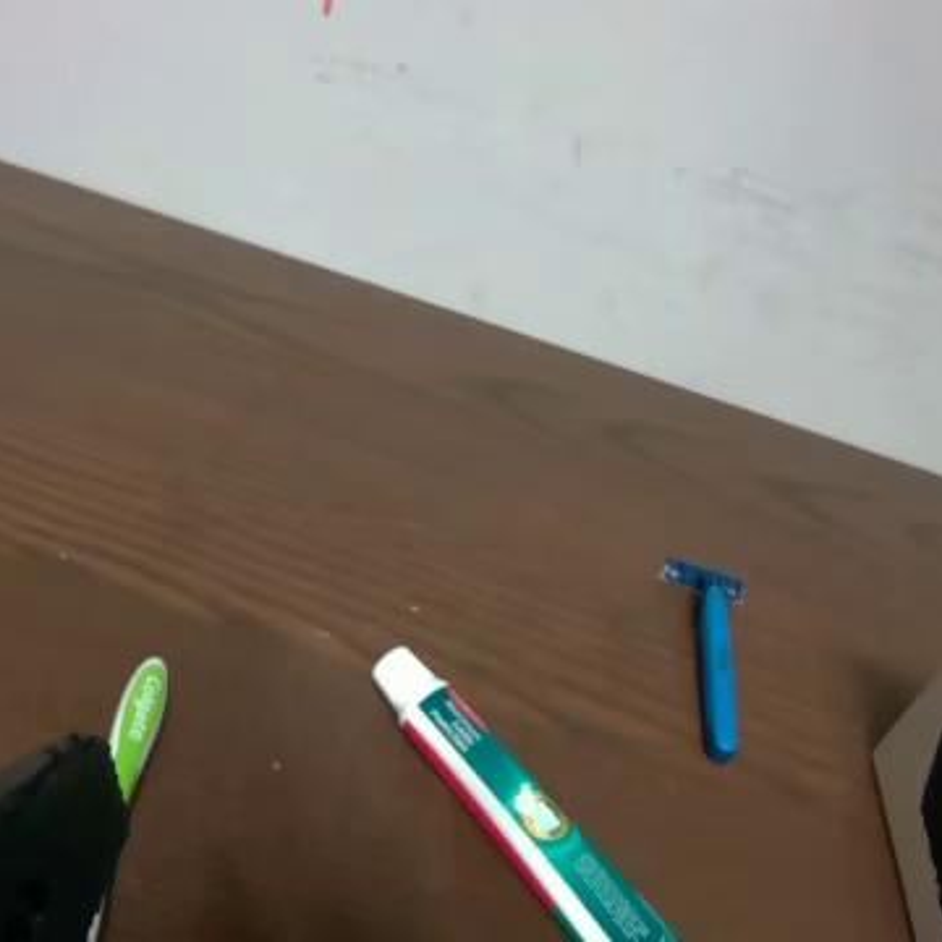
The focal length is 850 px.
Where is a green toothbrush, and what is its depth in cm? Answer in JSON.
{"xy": [139, 718], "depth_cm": 26.1}
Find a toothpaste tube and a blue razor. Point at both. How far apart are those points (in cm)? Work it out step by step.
Toothpaste tube: at (576, 880), depth ≈ 25.4 cm
Blue razor: at (720, 587), depth ≈ 40.4 cm
Offset across the image ≈ 10.6 cm
Depth offset = 40.4 - 25.4 = 15.0 cm
Total distance = sqrt(offset across the image^2 + depth offset^2) = sqrt(10.6^2 + 15.0^2) = 18.4 cm
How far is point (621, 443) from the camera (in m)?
0.522
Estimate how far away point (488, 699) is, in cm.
32.3
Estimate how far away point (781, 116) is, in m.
0.522
